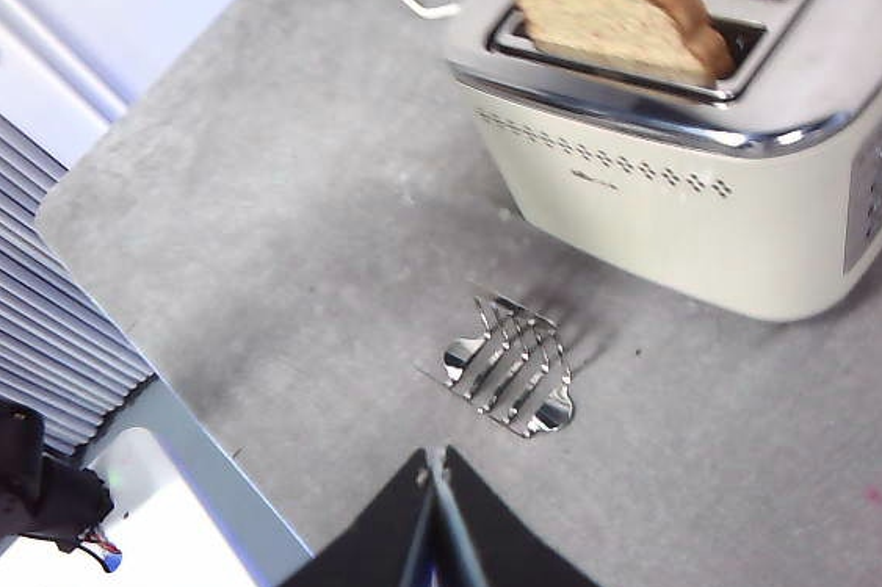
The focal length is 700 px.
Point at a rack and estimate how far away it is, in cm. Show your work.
Position in the image: (509, 365)
Edges: (488, 417), (548, 318)
Size in the image = √((548 − 488)² + (417 − 318)²) = 116 px
Real size ≈ 8.6 cm
Distance from the camera = focal length × real size ÷ size in the image = 700 × 8.6 ÷ 116 = 51.9 cm
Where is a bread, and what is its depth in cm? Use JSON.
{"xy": [619, 18], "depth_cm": 33.3}
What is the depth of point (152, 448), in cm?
62.4
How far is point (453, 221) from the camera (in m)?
0.602
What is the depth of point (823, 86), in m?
0.306
